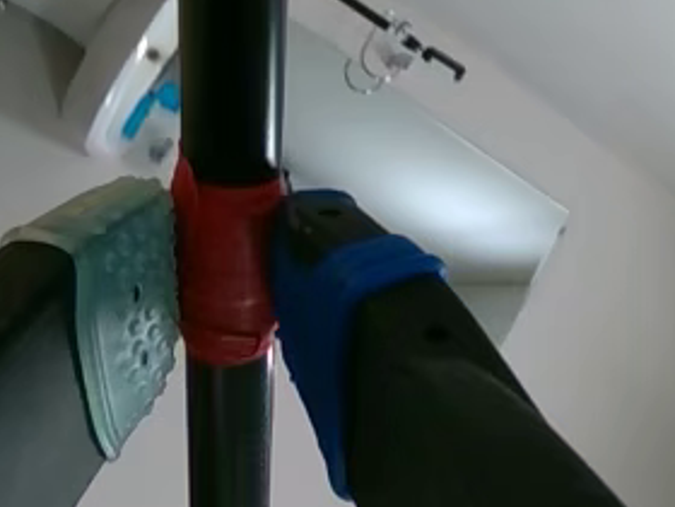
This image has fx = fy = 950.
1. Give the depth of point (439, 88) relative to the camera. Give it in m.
approximately 2.52 m
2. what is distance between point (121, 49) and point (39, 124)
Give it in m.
approximately 0.39 m
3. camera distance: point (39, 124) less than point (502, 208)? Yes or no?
yes
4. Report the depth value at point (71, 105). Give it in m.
approximately 2.04 m
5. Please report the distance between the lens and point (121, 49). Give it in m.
approximately 1.97 m
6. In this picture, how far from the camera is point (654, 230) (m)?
approximately 2.63 m
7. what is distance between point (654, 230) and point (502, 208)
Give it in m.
approximately 0.43 m
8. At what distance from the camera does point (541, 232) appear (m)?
approximately 2.61 m
